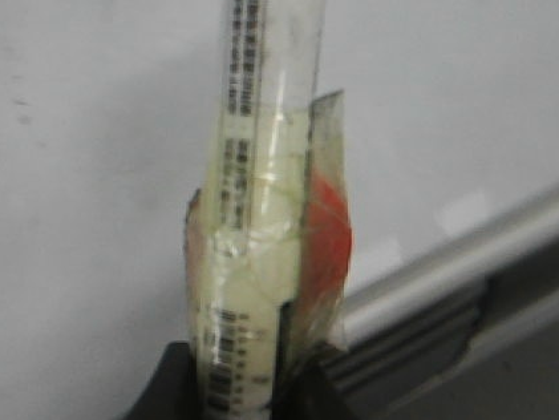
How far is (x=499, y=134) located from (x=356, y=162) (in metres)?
0.050

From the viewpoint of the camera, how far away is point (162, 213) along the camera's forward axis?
19.2 cm

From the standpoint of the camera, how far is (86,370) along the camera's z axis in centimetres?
20.7

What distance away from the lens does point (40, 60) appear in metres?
0.164

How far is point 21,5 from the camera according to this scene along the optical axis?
0.158 m

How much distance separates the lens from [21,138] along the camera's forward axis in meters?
0.170

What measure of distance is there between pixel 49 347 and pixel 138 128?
7.5 centimetres

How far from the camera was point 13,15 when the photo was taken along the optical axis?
0.158m

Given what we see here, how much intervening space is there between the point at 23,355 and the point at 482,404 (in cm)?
90.3

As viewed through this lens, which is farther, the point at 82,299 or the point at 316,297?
the point at 82,299

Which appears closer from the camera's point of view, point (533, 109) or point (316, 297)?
point (316, 297)

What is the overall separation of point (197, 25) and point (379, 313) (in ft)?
0.384

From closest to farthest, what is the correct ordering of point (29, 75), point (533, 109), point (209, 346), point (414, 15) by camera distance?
point (209, 346)
point (29, 75)
point (414, 15)
point (533, 109)

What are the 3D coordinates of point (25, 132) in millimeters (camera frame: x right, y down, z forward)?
(-67, -21, 170)

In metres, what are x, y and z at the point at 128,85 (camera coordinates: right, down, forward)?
(-0.041, -0.033, 0.174)

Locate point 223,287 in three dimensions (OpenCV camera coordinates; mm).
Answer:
(-8, 12, 97)

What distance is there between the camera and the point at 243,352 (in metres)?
0.098

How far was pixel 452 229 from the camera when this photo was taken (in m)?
0.230

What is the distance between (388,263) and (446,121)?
0.170ft

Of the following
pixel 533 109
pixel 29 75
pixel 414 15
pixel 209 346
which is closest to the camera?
pixel 209 346

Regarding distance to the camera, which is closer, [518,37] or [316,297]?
[316,297]

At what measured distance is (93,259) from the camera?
19.1cm
